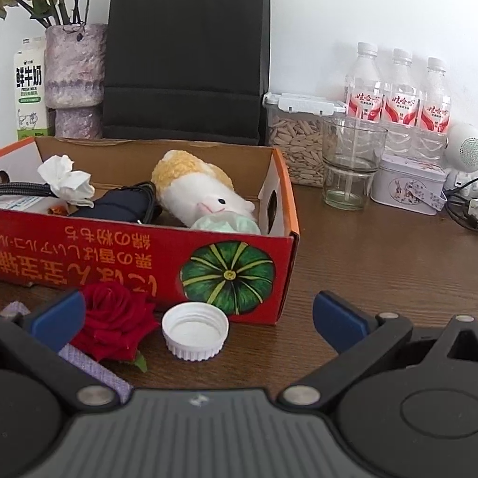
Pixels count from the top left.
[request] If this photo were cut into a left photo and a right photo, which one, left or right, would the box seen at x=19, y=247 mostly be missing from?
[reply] Right.
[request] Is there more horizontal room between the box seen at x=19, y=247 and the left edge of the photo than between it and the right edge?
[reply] No.
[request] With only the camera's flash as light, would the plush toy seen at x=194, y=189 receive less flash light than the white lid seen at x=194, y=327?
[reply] Yes.
